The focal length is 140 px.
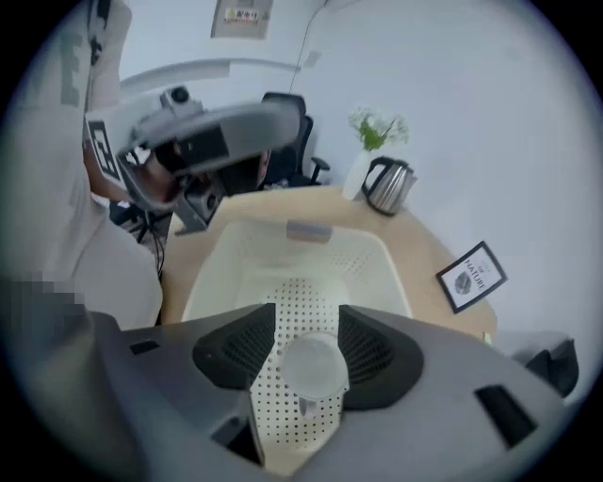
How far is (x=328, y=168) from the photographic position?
99.8 cm

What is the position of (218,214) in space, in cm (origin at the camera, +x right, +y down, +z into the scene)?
(-26.7, -8.0, 40.8)

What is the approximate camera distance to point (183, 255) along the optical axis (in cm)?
29.9

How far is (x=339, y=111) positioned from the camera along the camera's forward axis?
0.866 meters

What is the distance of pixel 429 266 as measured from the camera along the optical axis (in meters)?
0.418

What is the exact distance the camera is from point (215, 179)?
5.13 inches

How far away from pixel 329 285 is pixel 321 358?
0.152 meters

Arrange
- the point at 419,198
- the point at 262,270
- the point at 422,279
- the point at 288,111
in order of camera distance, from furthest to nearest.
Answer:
the point at 419,198
the point at 422,279
the point at 262,270
the point at 288,111

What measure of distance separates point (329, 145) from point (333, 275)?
116.1cm

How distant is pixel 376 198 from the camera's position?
21.24 inches

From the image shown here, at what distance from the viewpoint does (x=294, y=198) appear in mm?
529

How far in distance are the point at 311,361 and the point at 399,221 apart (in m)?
0.627

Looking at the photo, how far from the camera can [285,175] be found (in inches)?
51.91

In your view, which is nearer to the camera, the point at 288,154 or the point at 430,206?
the point at 430,206

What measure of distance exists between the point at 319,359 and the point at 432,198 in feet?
2.693

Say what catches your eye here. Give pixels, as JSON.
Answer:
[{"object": "basket", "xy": [236, 255]}, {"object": "clear cup", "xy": [311, 370]}]

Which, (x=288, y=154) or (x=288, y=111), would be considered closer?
(x=288, y=111)

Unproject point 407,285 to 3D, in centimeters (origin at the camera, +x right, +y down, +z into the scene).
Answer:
(30.9, 13.7, 35.4)
